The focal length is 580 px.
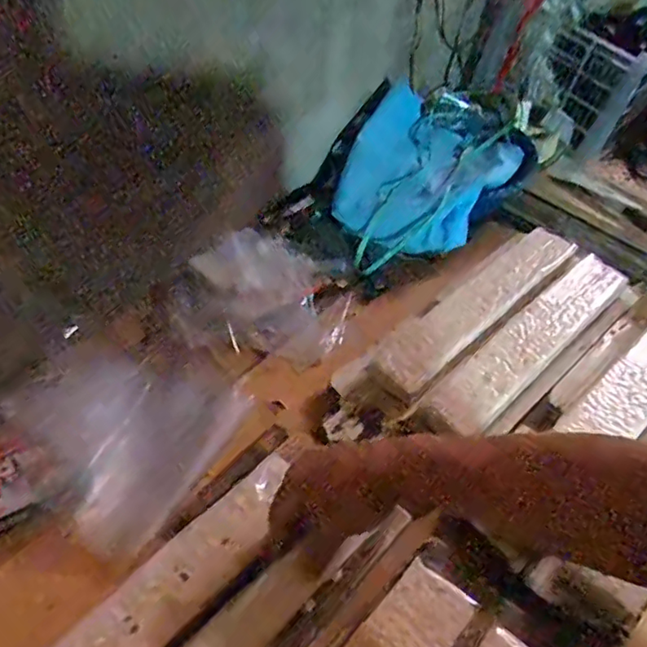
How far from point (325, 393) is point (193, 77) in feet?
1.509

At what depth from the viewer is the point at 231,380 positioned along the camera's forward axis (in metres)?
0.710

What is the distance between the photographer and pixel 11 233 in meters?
0.658

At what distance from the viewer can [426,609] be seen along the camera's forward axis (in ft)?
1.609

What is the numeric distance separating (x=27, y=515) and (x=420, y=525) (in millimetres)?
384

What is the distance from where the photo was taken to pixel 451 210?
85.7cm

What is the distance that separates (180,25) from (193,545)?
2.062 ft

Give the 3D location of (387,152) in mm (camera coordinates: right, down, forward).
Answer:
(98, -262, 886)

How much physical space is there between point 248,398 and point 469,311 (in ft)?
0.982

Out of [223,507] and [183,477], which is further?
[183,477]

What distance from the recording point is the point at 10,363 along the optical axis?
0.636 meters

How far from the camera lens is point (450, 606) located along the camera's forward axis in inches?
19.47

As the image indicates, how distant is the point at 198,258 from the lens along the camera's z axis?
30.04 inches

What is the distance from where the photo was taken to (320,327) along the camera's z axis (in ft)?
2.570

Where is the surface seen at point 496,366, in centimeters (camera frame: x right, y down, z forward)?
(20.0, 5.0, 67.0)

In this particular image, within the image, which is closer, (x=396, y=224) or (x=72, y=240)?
(x=72, y=240)

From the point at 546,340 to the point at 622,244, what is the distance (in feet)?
1.040

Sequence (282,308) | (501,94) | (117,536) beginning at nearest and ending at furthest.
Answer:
(117,536) < (282,308) < (501,94)

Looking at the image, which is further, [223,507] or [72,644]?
[223,507]

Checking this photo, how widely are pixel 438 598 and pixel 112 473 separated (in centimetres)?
33.2

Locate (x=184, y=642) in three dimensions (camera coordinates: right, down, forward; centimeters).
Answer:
(-11.2, 25.7, 46.6)

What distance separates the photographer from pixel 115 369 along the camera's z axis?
2.239 feet

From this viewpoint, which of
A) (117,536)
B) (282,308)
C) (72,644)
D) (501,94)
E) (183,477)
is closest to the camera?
(72,644)
